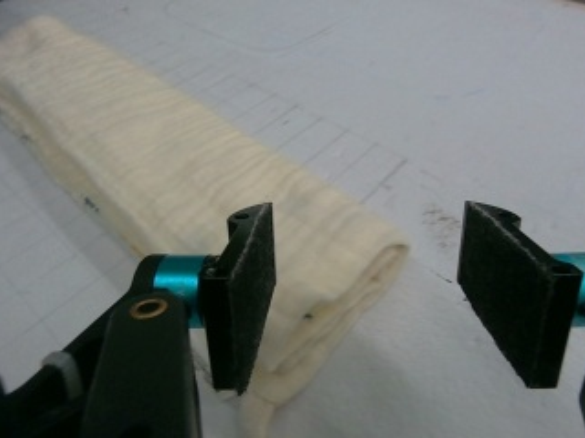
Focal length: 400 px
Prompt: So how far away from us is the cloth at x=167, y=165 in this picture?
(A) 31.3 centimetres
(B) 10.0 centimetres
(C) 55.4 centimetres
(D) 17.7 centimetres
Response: (D) 17.7 centimetres

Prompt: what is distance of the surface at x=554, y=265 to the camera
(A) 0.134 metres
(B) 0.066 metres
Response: (B) 0.066 metres

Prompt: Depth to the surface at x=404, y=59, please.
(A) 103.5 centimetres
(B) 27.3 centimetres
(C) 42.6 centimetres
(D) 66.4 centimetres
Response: (B) 27.3 centimetres

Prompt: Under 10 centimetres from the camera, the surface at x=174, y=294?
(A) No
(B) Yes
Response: (B) Yes

